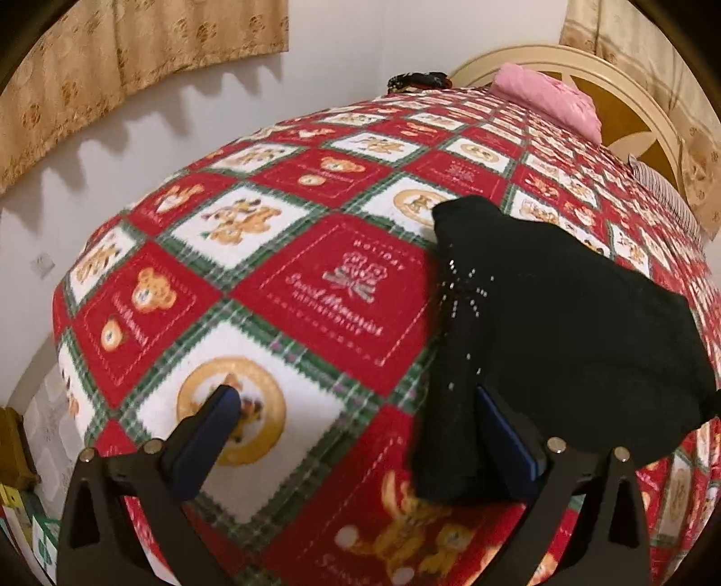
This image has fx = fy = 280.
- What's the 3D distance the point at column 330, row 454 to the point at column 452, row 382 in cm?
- 5.9 cm
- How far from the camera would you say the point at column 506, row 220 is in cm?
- 15.5 cm
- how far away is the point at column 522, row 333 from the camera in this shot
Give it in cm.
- 11.7 cm
